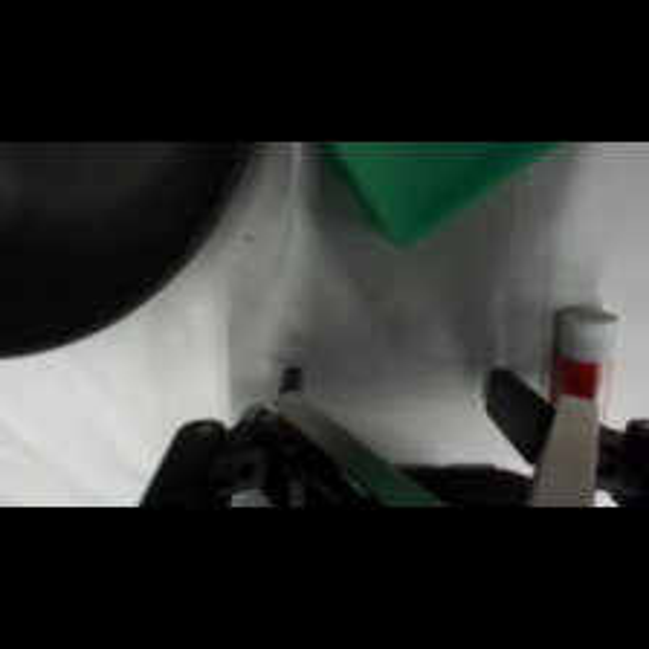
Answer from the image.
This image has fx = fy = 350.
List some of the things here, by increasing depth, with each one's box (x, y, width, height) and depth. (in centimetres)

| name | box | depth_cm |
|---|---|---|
| green box | [327, 142, 235, 104] | 8.9 |
| black pan | [0, 142, 249, 214] | 13.8 |
| red and white bottle | [553, 310, 64, 107] | 14.5 |

